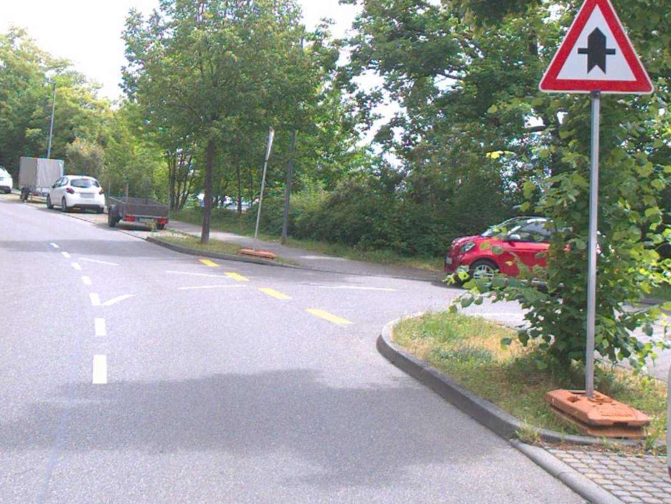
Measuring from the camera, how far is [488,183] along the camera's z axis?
27.6 meters

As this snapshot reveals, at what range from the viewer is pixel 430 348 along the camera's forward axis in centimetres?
1036

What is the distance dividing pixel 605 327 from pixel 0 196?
4682 cm

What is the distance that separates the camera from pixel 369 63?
2795 centimetres

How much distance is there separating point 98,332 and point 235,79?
14824 mm

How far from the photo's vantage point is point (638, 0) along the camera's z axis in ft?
28.9

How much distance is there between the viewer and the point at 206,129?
1069 inches

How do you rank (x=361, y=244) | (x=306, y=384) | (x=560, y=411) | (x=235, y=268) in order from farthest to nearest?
(x=361, y=244) > (x=235, y=268) > (x=306, y=384) > (x=560, y=411)

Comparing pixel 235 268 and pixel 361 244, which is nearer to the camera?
pixel 235 268

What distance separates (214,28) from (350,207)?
19.4 feet

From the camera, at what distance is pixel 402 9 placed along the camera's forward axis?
27969 millimetres

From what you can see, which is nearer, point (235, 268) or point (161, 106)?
point (235, 268)

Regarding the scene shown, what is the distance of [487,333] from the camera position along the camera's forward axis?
11.6 m

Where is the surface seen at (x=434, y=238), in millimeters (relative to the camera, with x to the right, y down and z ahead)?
(2503, -347, 25910)

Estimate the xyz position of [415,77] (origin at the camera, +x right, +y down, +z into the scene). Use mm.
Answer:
(2256, -4705, 28625)

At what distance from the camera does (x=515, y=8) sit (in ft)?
28.8

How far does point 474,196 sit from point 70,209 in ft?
66.8

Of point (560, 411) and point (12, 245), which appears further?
point (12, 245)

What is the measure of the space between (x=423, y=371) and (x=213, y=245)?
733 inches

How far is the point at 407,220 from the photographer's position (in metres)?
26.1

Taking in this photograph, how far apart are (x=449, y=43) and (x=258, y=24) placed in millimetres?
4741

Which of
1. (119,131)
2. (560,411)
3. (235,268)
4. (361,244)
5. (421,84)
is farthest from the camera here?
(119,131)

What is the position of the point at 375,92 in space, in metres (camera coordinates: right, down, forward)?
(1.14, -4.39, 29.07)
